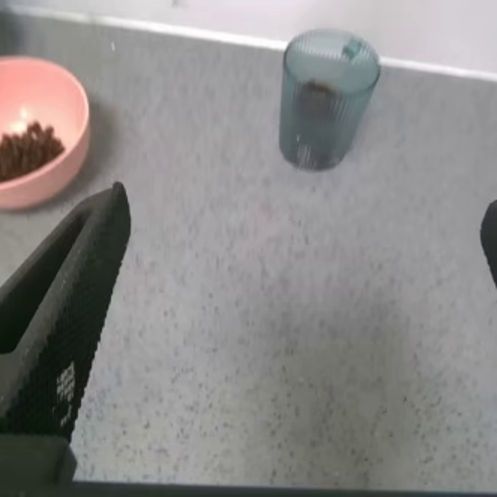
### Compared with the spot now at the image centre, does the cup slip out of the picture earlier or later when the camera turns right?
Later.

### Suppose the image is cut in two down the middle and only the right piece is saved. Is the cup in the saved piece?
Yes.

